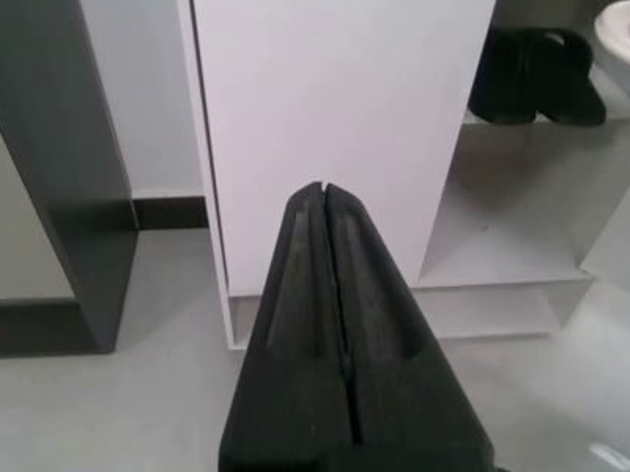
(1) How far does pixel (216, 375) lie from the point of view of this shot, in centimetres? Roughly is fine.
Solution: Roughly 75 cm.
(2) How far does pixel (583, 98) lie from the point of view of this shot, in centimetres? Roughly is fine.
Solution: Roughly 59 cm.
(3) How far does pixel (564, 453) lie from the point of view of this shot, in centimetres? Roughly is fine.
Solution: Roughly 71 cm.
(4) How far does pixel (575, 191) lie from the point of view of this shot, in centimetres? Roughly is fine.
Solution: Roughly 74 cm.
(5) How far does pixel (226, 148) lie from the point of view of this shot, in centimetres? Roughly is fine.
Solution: Roughly 49 cm.
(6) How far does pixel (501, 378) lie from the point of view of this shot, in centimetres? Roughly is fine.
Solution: Roughly 77 cm.
